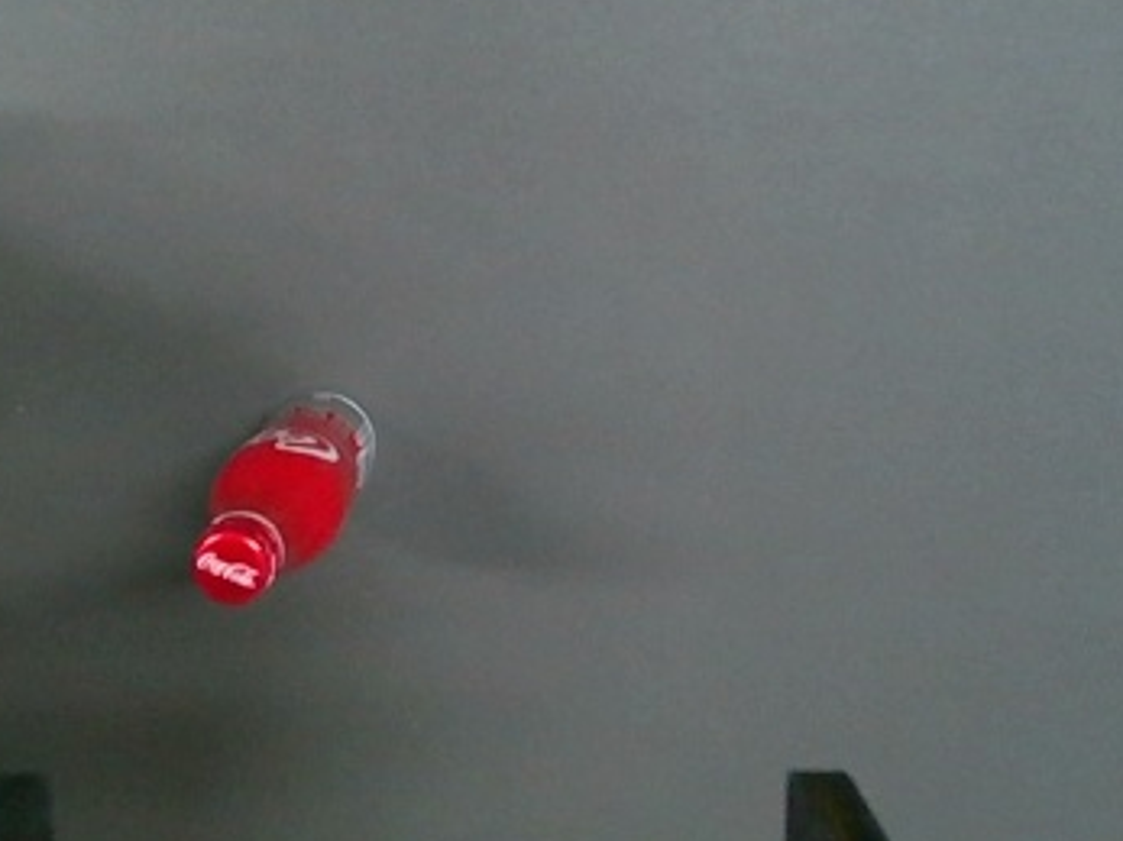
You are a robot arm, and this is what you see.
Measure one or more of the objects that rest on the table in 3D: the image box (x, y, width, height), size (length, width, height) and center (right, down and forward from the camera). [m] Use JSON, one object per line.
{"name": "red coca-cola bottle", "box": [194, 391, 181, 214], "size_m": [0.045, 0.043, 0.185], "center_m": [-0.107, 0.021, 0.511]}

